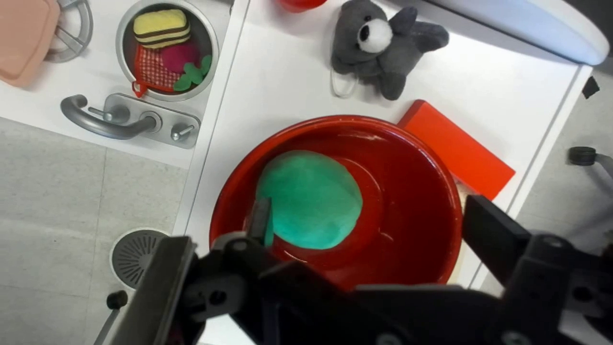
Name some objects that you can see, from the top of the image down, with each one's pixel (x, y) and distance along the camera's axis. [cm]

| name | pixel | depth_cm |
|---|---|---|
| gray stuffed animal | [366, 44] | 20.4 |
| purple plush beet toy | [174, 57] | 59.2 |
| red mesh bag | [150, 73] | 58.7 |
| red box | [472, 164] | 25.6 |
| green round cloth | [316, 202] | 20.4 |
| red bowl | [407, 230] | 25.3 |

